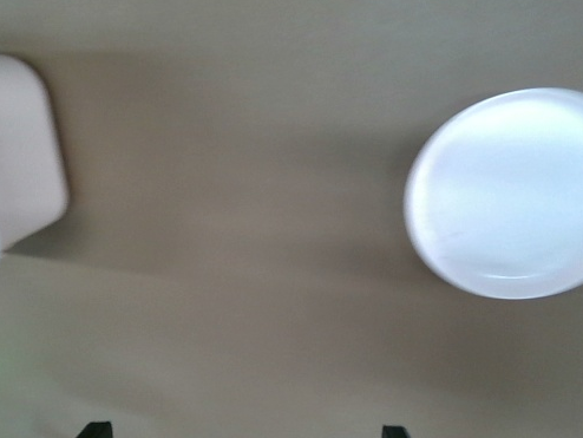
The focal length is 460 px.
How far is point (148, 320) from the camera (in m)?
0.612
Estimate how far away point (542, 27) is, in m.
0.355
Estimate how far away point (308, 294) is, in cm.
51.6
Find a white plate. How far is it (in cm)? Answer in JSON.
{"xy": [529, 194], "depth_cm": 39.9}
